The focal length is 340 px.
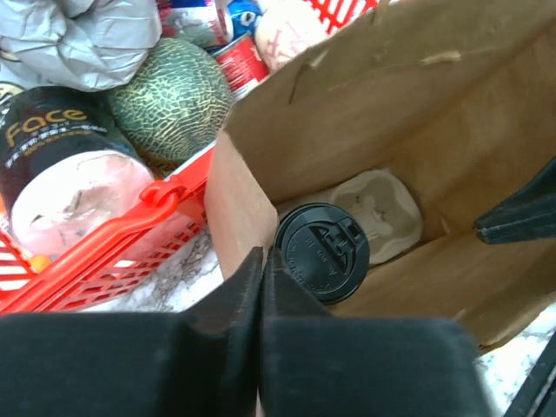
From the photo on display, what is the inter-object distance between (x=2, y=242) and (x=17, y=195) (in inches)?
4.13

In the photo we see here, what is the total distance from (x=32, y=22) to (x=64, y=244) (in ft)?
0.492

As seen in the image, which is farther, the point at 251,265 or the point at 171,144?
the point at 171,144

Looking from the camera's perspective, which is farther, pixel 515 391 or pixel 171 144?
pixel 515 391

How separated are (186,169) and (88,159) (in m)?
0.079

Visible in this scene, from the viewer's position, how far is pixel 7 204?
0.230 m

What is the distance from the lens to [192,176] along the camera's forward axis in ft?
0.656

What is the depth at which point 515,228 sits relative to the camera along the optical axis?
0.479 feet

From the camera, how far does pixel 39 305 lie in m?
0.176

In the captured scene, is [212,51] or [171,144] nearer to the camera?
[171,144]

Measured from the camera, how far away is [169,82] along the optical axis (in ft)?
0.958

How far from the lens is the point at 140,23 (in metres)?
0.249

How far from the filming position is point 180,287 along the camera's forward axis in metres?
0.408

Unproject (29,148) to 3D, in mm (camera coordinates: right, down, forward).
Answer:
(-171, -44, 230)

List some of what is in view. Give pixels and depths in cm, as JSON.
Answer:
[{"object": "takeout coffee", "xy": [321, 252], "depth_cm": 28.9}, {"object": "pulp cup carrier", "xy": [378, 209], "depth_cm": 36.8}]

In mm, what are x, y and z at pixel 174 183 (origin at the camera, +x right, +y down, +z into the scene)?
(-58, -16, 186)

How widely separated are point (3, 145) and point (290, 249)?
0.742 ft

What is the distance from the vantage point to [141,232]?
19.1cm
